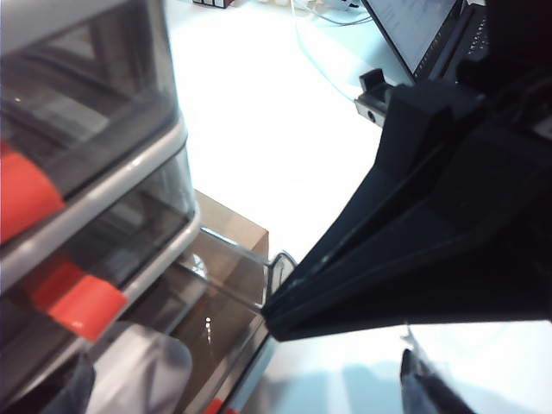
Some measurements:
The range from the camera to point x=338, y=74 is 52.1 cm.
Point x=338, y=74 and point x=335, y=289 are 46.2 cm apart.
As for point x=335, y=289 and point x=339, y=147, the farther away is point x=339, y=147.
